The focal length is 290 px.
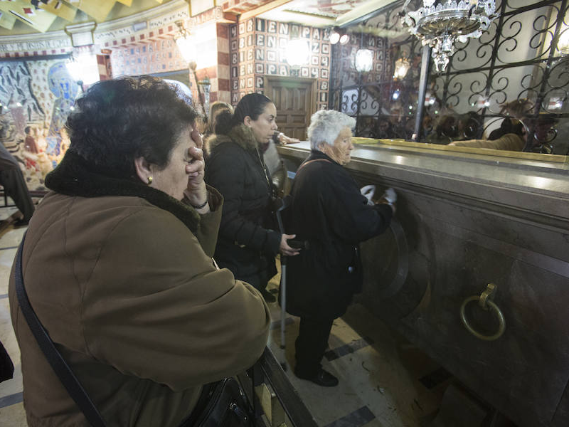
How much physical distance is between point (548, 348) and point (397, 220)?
1039mm

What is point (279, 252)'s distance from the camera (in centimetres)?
214

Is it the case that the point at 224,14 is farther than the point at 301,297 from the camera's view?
Yes

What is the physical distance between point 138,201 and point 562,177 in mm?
2053

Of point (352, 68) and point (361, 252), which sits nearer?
point (361, 252)

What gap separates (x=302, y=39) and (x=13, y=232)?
22.9ft

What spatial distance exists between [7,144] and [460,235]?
11.9m

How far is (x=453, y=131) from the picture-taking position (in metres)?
4.58

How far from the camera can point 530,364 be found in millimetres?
1485

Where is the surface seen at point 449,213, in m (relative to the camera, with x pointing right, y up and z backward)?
(0.98, 0.00, -1.76)

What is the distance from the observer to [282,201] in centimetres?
236

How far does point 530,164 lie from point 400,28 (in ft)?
20.0

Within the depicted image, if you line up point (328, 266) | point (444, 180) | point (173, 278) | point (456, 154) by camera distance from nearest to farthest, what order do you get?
point (173, 278)
point (444, 180)
point (328, 266)
point (456, 154)

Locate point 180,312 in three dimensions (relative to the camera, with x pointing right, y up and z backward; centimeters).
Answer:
(-25, -24, -69)

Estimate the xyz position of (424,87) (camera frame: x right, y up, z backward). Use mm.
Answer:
(1977, 1772, -4197)

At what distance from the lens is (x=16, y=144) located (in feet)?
28.2

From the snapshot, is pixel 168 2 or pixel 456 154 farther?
pixel 168 2

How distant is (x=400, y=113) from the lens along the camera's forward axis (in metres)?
6.09

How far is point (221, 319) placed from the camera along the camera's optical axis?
30.0 inches

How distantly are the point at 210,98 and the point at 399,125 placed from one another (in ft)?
12.8

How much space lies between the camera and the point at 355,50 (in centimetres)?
656

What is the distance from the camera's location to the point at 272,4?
4.75 meters

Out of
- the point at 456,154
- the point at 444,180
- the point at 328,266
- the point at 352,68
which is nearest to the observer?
the point at 444,180
